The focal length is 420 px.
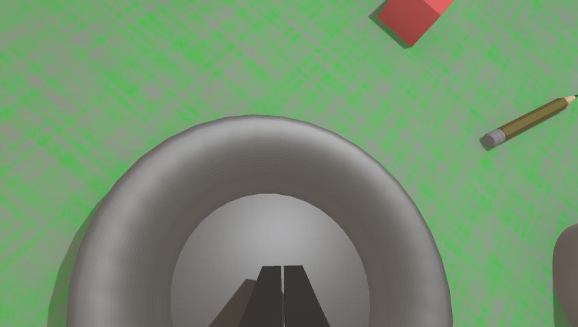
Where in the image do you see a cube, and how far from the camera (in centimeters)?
[412,17], 25.2 centimeters

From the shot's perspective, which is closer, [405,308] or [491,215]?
[405,308]

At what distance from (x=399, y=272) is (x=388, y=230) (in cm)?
1.9

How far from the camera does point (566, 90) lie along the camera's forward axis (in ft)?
0.996

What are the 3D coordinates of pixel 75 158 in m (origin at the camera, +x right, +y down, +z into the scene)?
(-0.086, -0.002, 0.171)

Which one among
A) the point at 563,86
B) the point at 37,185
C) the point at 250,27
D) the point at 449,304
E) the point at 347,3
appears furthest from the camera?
the point at 563,86

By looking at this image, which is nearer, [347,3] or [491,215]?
[491,215]

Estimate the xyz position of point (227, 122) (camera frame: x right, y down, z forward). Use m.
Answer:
(-0.026, -0.018, 0.182)

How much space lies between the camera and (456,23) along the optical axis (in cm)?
29.1

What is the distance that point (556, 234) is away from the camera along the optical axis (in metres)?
0.244

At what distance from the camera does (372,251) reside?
191mm

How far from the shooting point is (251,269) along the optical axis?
0.566 ft

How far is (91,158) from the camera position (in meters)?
0.173

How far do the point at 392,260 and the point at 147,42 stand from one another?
153 millimetres

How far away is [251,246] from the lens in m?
0.176

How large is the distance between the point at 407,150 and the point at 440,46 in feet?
0.290

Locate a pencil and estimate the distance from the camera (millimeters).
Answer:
(526, 121), 261 millimeters

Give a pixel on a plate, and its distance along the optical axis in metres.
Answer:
(250,217), 0.181 metres

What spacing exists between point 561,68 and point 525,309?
191 millimetres

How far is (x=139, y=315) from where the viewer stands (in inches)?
5.80
